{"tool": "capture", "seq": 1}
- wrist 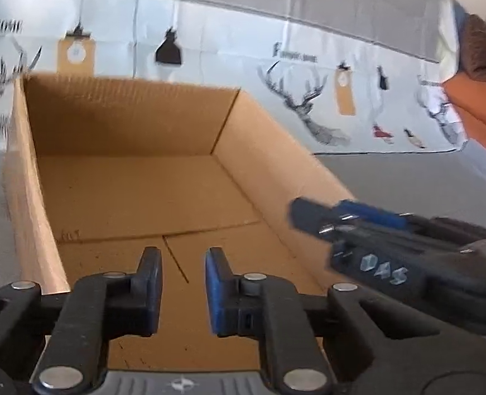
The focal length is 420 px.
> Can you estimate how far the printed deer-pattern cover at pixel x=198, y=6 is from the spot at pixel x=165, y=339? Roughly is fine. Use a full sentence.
The direct distance between the spot at pixel x=165, y=339 and the printed deer-pattern cover at pixel x=198, y=6 works out to 23 inches.
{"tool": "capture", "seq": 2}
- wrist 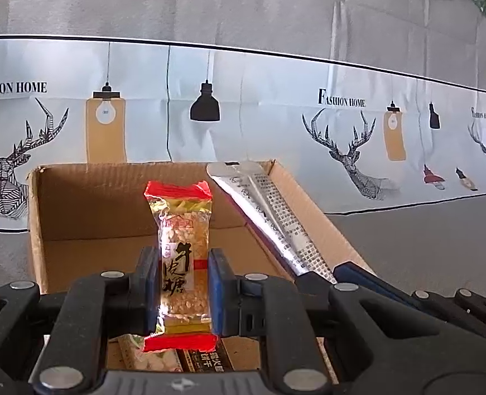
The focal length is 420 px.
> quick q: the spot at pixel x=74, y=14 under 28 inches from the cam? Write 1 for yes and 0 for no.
1
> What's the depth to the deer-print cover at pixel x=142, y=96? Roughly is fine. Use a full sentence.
Seen from the camera, the deer-print cover at pixel x=142, y=96 lies at a depth of 25 inches.
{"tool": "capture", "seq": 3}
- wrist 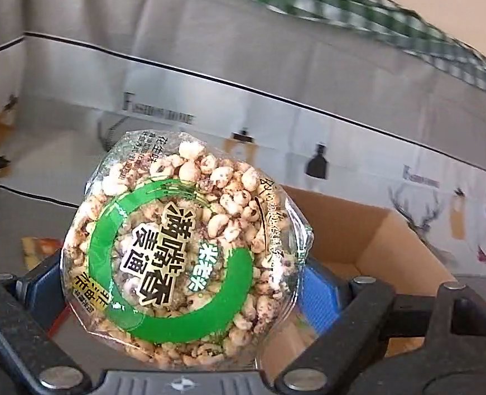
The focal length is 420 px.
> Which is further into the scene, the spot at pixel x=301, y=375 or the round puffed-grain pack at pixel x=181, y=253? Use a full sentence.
Comparing how far the spot at pixel x=301, y=375 and the round puffed-grain pack at pixel x=181, y=253 are from the camera, the farther is the round puffed-grain pack at pixel x=181, y=253.
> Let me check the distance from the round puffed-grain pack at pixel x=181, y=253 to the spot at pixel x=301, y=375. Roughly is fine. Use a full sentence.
The distance separating the round puffed-grain pack at pixel x=181, y=253 and the spot at pixel x=301, y=375 is roughly 2 inches.
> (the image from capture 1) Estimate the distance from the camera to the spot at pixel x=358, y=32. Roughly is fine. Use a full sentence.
From where the picture was taken, the spot at pixel x=358, y=32 is about 38 inches away.
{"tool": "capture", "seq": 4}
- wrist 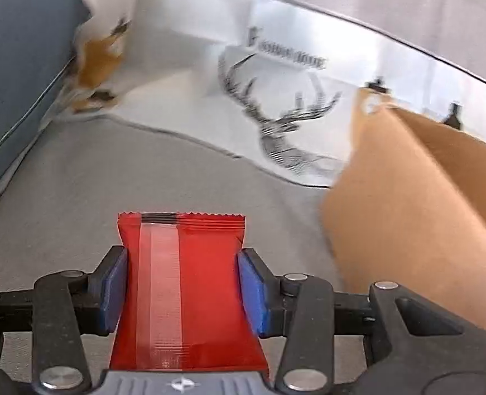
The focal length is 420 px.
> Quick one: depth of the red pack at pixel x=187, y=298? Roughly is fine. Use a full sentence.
Measured from the camera, the red pack at pixel x=187, y=298 is 5 inches away.
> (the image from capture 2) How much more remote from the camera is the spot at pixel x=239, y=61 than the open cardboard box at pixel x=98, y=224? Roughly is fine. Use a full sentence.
The front-to-back separation from the open cardboard box at pixel x=98, y=224 back to the spot at pixel x=239, y=61 is 10 inches.
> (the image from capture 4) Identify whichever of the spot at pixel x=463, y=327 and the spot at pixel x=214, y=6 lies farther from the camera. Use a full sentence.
As for the spot at pixel x=463, y=327 and the spot at pixel x=214, y=6, the farther away is the spot at pixel x=214, y=6.
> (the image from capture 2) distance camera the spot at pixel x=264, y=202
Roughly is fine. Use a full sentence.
By my estimate, the spot at pixel x=264, y=202 is 9 inches from the camera.
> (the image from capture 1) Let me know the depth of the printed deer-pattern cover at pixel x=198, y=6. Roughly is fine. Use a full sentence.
The image puts the printed deer-pattern cover at pixel x=198, y=6 at a depth of 27 inches.
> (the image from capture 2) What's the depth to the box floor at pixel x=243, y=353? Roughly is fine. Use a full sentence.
In camera coordinates, the box floor at pixel x=243, y=353 has a depth of 15 inches.
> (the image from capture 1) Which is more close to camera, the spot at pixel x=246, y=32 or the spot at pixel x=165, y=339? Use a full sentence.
Comparing the spot at pixel x=246, y=32 and the spot at pixel x=165, y=339, the smaller distance from the camera belongs to the spot at pixel x=165, y=339.
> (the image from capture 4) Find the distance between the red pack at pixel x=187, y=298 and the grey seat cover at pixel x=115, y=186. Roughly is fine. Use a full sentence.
Measured in 3D, the distance from the red pack at pixel x=187, y=298 to the grey seat cover at pixel x=115, y=186 is 9 inches.
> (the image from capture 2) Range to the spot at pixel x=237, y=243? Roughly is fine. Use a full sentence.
The spot at pixel x=237, y=243 appears at a camera distance of 20 inches.
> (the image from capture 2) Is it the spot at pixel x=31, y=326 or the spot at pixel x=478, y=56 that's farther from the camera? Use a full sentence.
Of the spot at pixel x=31, y=326 and the spot at pixel x=478, y=56, the one with the larger depth is the spot at pixel x=478, y=56.
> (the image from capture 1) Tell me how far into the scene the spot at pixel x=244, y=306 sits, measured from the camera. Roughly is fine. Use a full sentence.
The range from the camera to the spot at pixel x=244, y=306 is 4 inches.
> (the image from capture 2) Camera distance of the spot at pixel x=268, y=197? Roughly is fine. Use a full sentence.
The z-distance from the camera to the spot at pixel x=268, y=197 is 9 inches.
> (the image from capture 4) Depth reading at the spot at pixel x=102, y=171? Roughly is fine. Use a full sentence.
From the lens, the spot at pixel x=102, y=171 is about 14 inches away.
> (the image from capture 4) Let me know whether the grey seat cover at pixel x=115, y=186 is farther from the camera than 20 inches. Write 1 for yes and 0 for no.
0
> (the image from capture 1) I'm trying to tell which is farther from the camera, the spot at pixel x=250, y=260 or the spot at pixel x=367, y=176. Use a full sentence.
Ranking the spot at pixel x=250, y=260 and the spot at pixel x=367, y=176 by depth, the farther comes out as the spot at pixel x=367, y=176.
